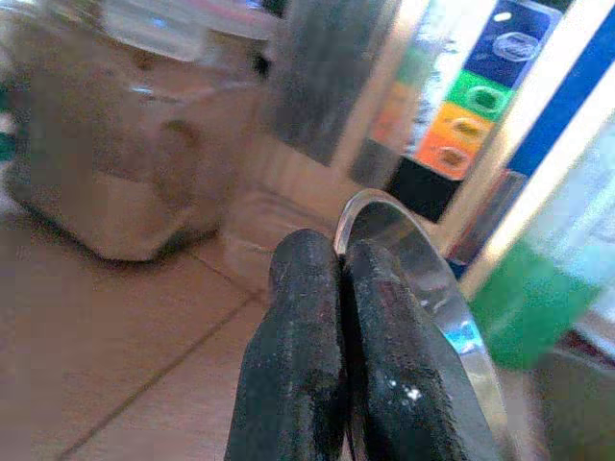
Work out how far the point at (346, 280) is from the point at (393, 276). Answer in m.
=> around 0.012 meters
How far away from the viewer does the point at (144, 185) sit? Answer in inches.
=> around 7.2 inches
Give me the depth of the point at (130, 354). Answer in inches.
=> around 6.9 inches
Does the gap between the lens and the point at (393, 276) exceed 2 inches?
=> yes
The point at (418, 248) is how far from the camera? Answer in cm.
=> around 18.6 centimeters
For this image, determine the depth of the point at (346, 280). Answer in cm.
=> around 8.2 centimeters
